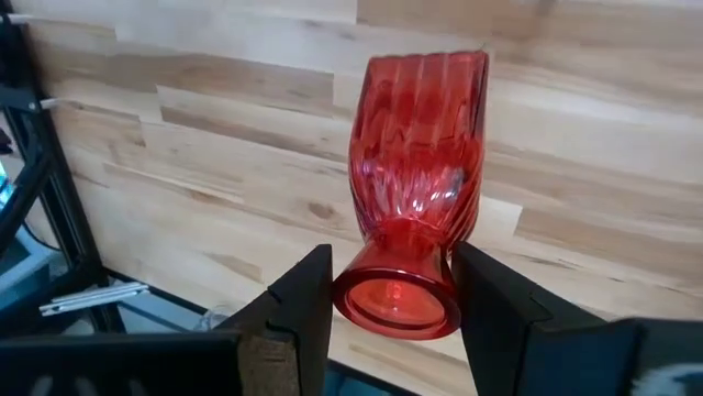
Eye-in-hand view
(1) For my lab report, what is the width of the ribbed red vase? Reply in plain English.
Solution: Something like 1.6 inches.
(2) Please tell me the depth of the ribbed red vase as seen from the camera. Reply in plain English.
Solution: That's 4.2 inches.
